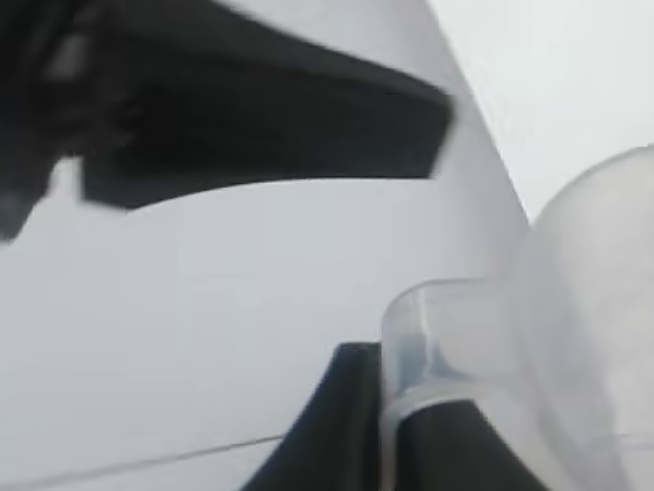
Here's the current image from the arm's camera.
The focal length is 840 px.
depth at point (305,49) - 0.166 meters
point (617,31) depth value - 0.384 meters
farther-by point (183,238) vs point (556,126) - 0.101 meters
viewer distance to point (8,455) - 0.473 meters
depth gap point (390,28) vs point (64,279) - 0.170 meters
